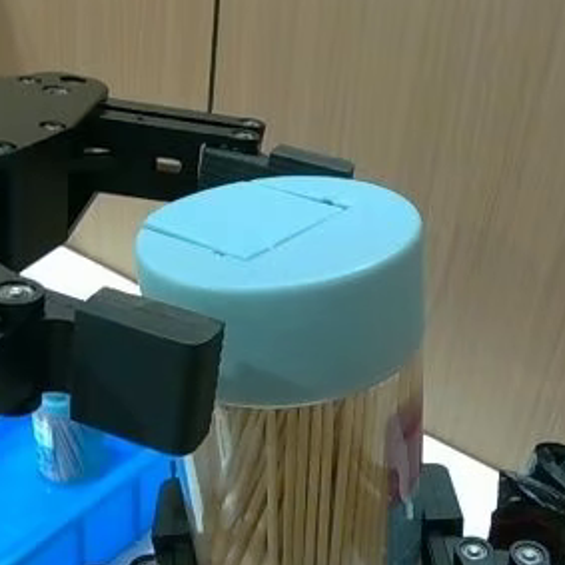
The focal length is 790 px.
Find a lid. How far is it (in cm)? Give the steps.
Location: (306, 264)
Edges: (142, 291), (422, 291)
Span in the image = 422 - 142 = 280 px
True span ≈ 4.1 cm
Distance = focal length * true span / span in the image = 790 * 4.1 / 280 = 11.6 cm
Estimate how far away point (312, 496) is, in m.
0.120
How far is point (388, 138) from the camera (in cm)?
57.7
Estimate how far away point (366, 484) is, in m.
0.123
